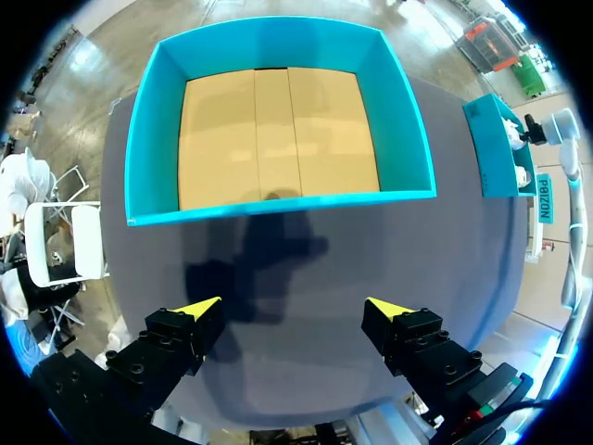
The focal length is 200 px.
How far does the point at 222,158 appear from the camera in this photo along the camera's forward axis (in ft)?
0.977

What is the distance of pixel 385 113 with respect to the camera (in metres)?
0.259

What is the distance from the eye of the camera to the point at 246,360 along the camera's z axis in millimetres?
329

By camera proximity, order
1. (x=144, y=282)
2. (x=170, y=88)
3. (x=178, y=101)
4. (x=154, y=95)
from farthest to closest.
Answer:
(x=144, y=282), (x=178, y=101), (x=170, y=88), (x=154, y=95)

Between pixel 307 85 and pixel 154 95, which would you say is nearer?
pixel 154 95

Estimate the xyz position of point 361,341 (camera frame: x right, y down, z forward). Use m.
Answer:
(0.144, 0.246, 0.352)

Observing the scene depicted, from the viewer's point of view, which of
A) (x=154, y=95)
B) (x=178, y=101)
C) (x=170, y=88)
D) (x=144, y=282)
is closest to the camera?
(x=154, y=95)

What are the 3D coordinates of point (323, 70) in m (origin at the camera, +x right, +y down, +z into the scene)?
(0.059, -0.317, 0.302)

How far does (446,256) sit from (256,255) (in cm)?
43.2

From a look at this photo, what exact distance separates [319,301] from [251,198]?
0.215m

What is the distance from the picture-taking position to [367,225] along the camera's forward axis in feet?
1.103

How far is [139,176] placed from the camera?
17.8cm

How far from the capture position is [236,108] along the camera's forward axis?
0.955ft

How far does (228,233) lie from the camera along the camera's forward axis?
31.1 centimetres

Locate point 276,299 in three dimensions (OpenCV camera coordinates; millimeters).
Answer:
(-32, 127, 326)

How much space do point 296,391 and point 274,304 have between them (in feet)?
0.854

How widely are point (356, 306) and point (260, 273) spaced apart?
0.192m

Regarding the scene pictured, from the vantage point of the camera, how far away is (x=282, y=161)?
0.310 m

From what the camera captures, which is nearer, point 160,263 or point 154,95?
point 154,95

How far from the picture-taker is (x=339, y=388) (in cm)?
35.8

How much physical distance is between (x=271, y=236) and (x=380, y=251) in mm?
202

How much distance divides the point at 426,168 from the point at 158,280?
0.474 metres
